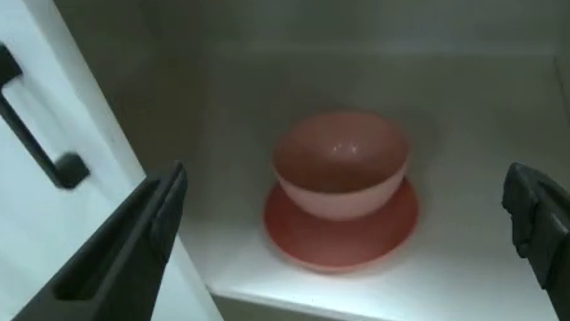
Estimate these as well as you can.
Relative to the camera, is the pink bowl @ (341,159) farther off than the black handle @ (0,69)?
yes
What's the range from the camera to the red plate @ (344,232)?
0.407 m
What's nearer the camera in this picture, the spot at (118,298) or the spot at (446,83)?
the spot at (118,298)
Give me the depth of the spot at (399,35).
0.650 m
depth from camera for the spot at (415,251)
0.390 m
